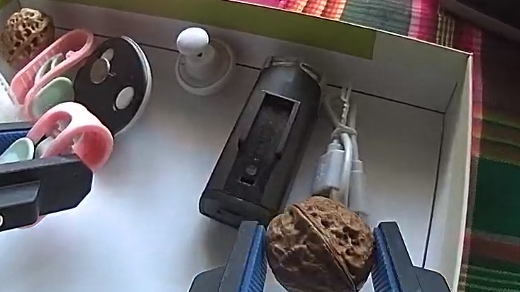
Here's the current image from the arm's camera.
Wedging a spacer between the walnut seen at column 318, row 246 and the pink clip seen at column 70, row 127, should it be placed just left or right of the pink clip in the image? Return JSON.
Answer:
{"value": "right"}
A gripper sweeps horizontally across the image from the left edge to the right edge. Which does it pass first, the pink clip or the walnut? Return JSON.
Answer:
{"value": "the pink clip"}
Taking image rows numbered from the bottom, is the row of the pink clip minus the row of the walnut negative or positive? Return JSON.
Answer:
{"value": "positive"}
